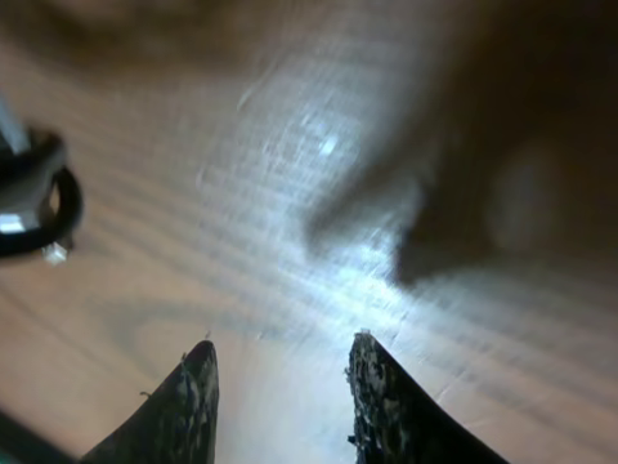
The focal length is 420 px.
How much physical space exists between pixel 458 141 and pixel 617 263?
0.039 meters

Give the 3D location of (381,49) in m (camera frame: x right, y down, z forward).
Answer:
(0.014, -0.036, 0.082)

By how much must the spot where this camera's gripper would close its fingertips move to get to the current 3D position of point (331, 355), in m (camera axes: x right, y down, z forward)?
(0.015, 0.003, 0.033)

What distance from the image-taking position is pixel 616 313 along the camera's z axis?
9.1 centimetres

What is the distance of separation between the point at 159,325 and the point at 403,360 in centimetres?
9.0

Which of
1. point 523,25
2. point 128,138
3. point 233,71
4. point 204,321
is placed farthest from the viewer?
point 204,321

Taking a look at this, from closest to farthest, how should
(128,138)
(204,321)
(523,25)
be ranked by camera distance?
(523,25) < (128,138) < (204,321)

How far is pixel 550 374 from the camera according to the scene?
0.339ft

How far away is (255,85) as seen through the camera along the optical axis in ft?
0.312

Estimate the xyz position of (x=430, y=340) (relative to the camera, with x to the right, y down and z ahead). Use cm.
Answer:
(3.1, 2.8, 11.2)

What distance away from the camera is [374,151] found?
0.093 metres

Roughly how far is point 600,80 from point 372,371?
0.211ft

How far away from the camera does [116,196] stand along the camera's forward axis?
0.129 metres

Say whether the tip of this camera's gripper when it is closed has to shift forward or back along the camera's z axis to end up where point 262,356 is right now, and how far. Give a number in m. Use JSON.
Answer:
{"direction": "forward", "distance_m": 0.045}

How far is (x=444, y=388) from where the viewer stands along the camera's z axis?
0.117 m

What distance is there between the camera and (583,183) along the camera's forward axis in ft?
0.268

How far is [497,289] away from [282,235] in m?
0.053

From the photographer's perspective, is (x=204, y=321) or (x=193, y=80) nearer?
(x=193, y=80)

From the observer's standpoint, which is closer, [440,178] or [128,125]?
[440,178]

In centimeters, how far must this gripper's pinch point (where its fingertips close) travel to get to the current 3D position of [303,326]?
3.3

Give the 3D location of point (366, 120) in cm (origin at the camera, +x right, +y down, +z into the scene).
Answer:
(1.2, -2.4, 9.0)

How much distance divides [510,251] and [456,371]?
39mm

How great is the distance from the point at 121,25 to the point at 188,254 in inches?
2.62

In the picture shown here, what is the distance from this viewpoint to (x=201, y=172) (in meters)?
0.112

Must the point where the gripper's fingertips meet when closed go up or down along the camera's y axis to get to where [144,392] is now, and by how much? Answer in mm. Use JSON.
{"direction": "down", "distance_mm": 38}

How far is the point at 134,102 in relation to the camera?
10.9cm

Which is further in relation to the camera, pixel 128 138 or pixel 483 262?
pixel 128 138
